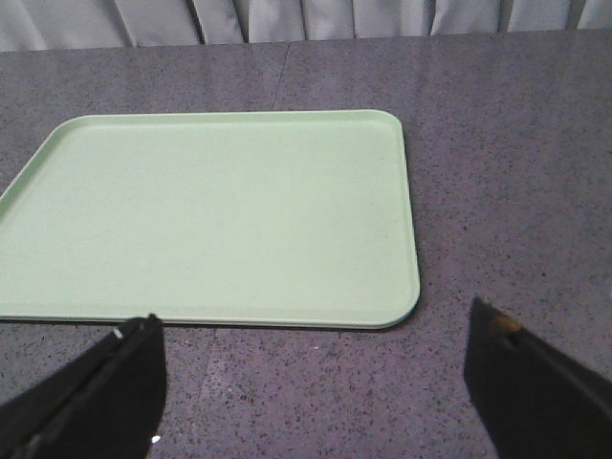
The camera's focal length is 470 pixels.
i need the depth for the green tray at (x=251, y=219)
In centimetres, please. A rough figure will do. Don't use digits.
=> forty-one centimetres
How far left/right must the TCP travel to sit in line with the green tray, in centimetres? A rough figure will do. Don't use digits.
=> five centimetres to the left
